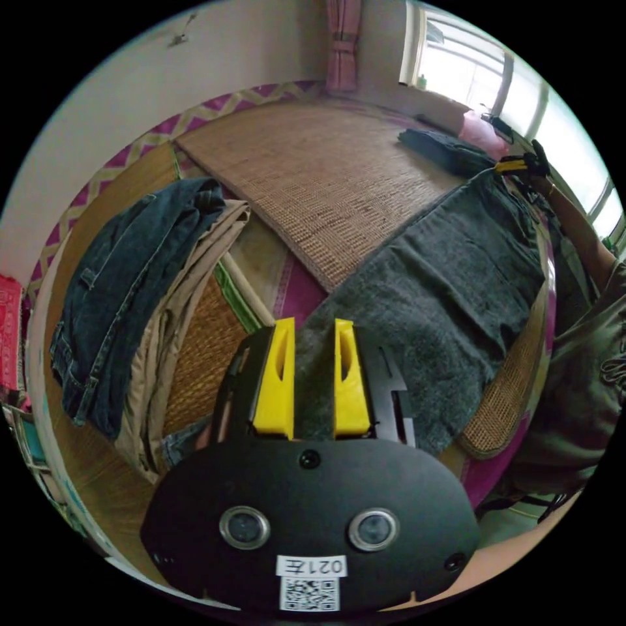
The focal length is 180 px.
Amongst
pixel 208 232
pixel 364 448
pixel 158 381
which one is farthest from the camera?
pixel 208 232

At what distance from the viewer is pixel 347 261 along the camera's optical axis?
24.1 cm

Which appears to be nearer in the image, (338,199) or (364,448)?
(364,448)

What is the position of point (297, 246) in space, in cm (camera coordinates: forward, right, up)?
(24.7, -2.8, 10.0)

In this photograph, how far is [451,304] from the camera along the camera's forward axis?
21.4 centimetres

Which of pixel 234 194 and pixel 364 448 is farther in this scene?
pixel 234 194

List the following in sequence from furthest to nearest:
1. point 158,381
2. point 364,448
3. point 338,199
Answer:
point 338,199 > point 158,381 > point 364,448

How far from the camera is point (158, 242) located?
16.2 cm

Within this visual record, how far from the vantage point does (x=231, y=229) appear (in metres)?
0.243

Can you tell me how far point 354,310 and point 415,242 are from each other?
0.528 ft

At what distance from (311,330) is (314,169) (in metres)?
0.364

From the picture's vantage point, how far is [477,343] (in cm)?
19.6

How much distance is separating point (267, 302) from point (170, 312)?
12.6 cm

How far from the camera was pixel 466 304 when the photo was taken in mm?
216

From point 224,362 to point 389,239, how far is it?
0.907 ft

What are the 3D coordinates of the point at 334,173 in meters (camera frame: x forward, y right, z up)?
(0.321, 0.037, 0.307)

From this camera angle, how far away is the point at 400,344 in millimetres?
192

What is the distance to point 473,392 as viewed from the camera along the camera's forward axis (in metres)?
0.172

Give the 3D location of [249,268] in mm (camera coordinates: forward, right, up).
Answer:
(249, -97, 71)

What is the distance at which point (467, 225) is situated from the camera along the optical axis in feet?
0.898

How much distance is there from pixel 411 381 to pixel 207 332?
23.7 cm

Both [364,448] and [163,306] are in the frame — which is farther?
[163,306]

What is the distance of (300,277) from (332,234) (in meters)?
0.083
